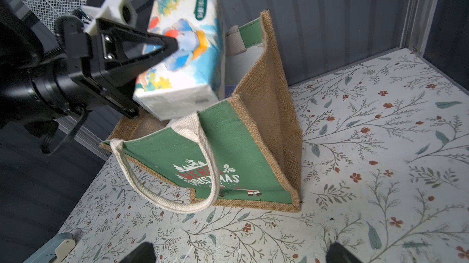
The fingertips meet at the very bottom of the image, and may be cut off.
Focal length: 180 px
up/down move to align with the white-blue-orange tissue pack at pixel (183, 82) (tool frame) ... up by 0.07 m
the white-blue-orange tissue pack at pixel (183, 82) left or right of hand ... left
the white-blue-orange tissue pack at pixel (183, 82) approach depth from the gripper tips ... 0.13 m
